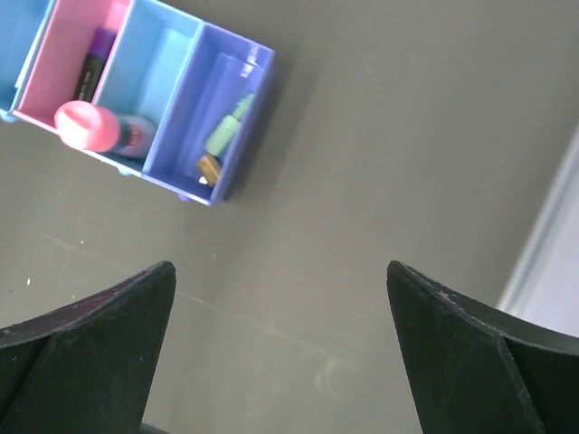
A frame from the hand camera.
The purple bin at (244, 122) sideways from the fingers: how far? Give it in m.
left 0.041
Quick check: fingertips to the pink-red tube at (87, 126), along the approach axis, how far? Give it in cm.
17.4
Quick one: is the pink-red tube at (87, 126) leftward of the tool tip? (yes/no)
Yes
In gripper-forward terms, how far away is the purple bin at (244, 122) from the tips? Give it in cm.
22.7
